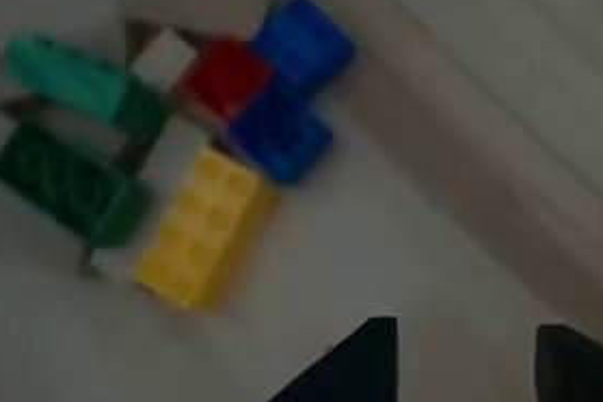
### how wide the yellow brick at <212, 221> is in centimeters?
3.6 centimetres.

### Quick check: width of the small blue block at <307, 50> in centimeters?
3.9 centimetres.

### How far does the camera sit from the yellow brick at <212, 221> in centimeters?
29.5 centimetres.

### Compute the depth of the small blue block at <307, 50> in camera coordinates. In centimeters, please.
30.1 centimetres.

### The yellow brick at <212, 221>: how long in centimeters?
6.3 centimetres.

